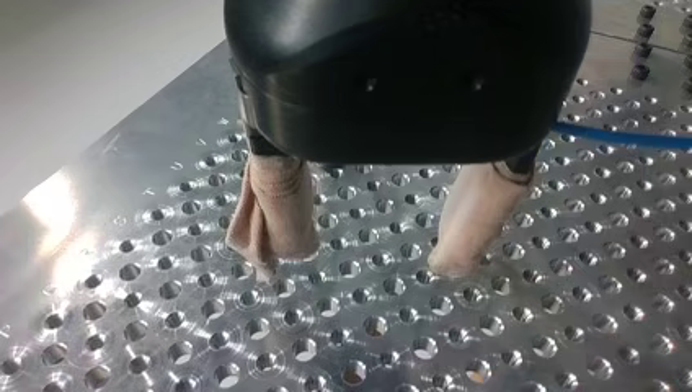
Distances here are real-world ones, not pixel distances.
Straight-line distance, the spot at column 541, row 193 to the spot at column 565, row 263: 4.2 centimeters.
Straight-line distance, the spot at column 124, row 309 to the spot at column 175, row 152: 9.1 centimeters.
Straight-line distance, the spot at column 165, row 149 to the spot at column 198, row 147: 1.6 centimeters.
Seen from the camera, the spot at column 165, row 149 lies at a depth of 25.6 centimeters.
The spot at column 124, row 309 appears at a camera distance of 19.4 centimeters.
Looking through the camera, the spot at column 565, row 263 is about 21.4 centimeters away.
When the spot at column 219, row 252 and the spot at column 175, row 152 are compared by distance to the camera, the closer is the spot at column 219, row 252.
